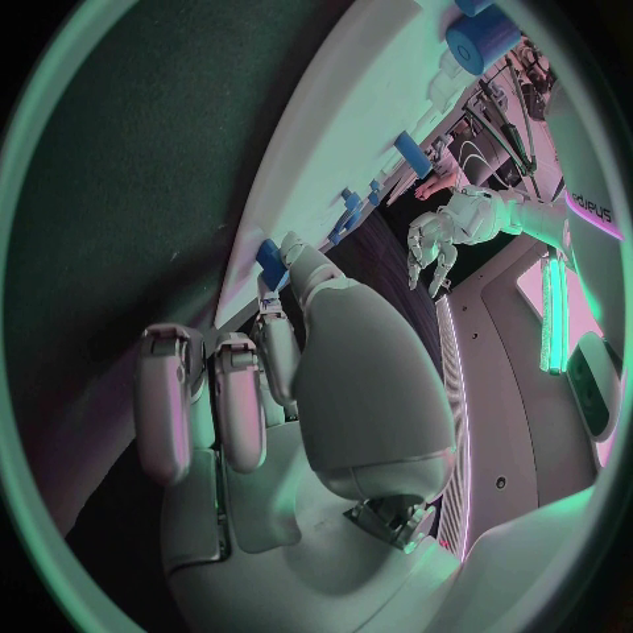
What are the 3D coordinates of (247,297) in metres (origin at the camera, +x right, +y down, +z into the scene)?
(-0.072, -0.017, 0.193)

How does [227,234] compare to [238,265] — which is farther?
[238,265]

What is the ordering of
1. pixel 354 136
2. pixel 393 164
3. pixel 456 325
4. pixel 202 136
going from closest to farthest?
pixel 202 136
pixel 354 136
pixel 393 164
pixel 456 325

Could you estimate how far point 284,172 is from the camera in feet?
0.223

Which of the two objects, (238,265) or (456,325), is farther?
(456,325)

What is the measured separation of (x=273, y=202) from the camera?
0.077m

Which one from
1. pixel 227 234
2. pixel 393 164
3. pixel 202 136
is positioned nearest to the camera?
pixel 202 136

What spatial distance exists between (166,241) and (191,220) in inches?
0.50

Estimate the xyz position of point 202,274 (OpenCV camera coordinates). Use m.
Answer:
(-0.066, -0.020, 0.095)

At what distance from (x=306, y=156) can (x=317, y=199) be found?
4.7cm

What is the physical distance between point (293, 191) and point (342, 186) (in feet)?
0.231

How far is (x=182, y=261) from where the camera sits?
72mm

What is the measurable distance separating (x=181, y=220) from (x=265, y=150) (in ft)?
0.145

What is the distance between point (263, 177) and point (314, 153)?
0.027m

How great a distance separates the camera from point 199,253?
0.080 metres

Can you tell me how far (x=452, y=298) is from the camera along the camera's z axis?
2.391 meters

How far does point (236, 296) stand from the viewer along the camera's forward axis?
159mm

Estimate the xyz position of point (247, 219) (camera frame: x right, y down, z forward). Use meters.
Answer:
(-0.035, -0.042, 0.088)

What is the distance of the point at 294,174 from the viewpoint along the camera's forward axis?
6.7 centimetres

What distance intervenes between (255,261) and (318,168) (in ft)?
0.275

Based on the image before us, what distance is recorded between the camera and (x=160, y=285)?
0.067 m

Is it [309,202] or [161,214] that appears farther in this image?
[309,202]

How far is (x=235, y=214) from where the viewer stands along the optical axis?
0.275 feet
